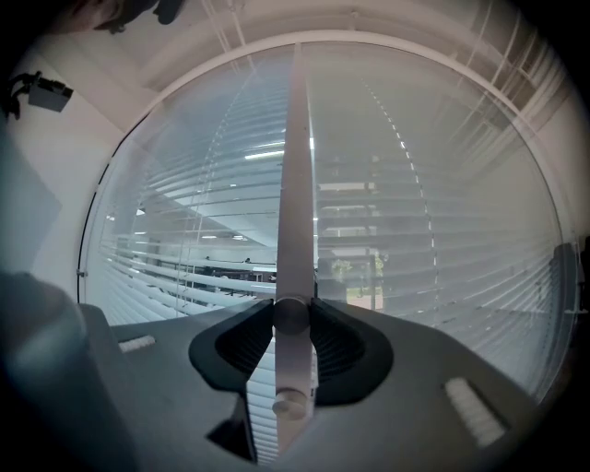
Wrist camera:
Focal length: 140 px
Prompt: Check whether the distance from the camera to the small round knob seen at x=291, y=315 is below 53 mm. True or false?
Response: False

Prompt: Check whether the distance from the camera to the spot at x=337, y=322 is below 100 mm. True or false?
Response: True

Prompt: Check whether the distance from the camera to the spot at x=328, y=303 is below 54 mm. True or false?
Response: False

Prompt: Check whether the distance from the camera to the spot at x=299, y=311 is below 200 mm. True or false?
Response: True

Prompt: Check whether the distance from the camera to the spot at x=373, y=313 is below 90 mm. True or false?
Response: True

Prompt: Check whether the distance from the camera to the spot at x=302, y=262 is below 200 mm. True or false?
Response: True

